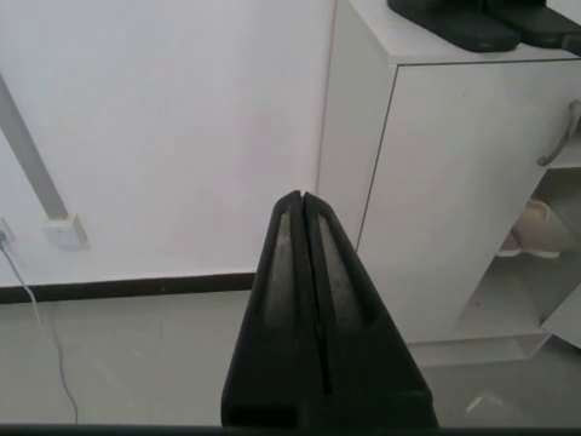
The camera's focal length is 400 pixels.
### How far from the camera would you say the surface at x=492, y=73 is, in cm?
41.5 cm.

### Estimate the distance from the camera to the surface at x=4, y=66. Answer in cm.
58.8 cm.

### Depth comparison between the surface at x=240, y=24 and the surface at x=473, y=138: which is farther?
The surface at x=240, y=24.

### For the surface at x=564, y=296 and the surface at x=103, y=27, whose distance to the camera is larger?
The surface at x=564, y=296.

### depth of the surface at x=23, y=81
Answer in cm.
60.8 cm.

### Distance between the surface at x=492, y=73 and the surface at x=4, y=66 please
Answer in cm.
67.6 cm.

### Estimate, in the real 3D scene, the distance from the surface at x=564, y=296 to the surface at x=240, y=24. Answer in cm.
78.1 cm.

